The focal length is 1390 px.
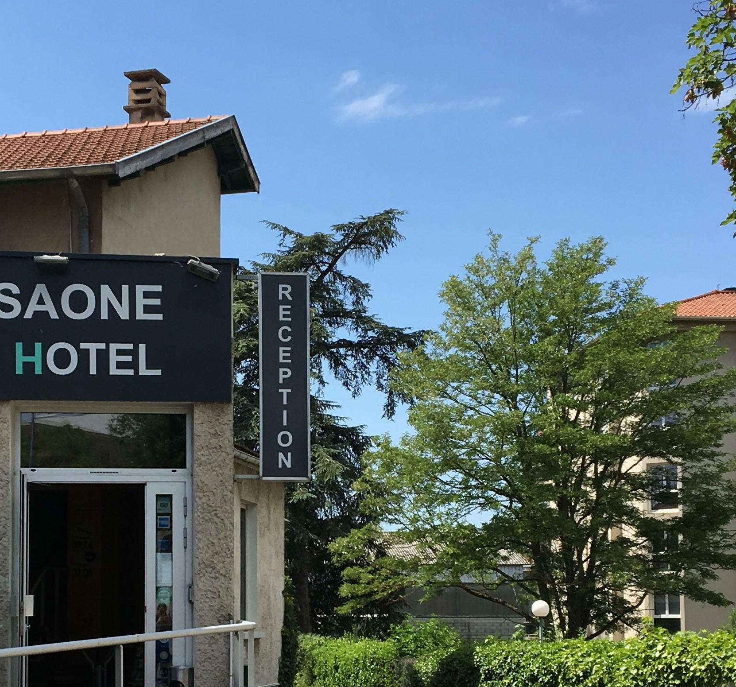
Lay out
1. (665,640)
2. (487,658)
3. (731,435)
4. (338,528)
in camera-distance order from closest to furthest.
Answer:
(665,640) < (487,658) < (338,528) < (731,435)

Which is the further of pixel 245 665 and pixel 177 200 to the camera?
pixel 177 200

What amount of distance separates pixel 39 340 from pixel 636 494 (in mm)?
22567

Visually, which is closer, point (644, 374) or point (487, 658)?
point (487, 658)

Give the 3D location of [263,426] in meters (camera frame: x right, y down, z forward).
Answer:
(-0.90, 0.71, 12.02)

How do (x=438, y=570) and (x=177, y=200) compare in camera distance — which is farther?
(x=438, y=570)

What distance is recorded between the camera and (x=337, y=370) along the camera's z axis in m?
38.1

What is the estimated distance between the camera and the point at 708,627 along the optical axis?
47.8m

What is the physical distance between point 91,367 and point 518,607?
83.2 ft

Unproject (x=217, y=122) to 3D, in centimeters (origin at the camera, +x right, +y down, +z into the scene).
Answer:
(-197, -289, 1795)

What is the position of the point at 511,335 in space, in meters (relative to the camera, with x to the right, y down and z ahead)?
(3.30, -0.19, 32.29)

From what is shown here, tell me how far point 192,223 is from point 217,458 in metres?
8.04

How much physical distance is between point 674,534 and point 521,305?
6.09 m

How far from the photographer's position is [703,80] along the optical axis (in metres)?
13.0

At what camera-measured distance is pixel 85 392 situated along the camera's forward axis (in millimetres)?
10608

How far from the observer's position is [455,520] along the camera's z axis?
31.8m

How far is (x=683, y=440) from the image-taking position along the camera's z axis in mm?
31195

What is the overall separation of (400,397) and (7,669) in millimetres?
27637

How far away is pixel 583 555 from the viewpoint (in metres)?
32.0

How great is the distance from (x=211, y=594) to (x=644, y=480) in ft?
72.8

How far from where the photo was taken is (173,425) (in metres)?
10.9

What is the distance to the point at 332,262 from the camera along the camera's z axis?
1502 inches

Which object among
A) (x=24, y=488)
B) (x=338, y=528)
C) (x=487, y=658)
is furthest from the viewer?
(x=338, y=528)
